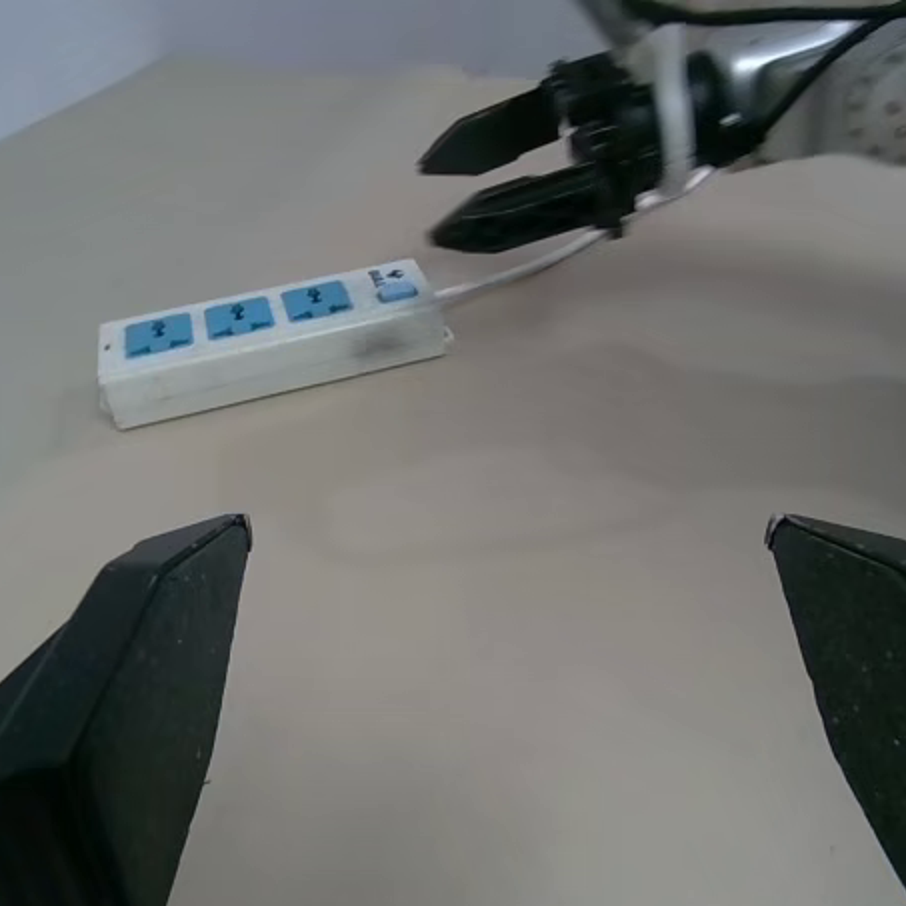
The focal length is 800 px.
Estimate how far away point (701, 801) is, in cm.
23.8
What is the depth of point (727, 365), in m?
0.393
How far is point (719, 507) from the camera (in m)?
0.325
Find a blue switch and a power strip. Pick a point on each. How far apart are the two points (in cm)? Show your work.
Blue switch: at (317, 301), depth ≈ 40.7 cm
Power strip: at (255, 345), depth ≈ 38.4 cm
Gap across the image ≈ 3.8 cm
Depth gap = 40.7 - 38.4 = 2.3 cm
Distance = √(gap across the image² + depth gap²) = √(3.8² + 2.3²) = 4.4 cm
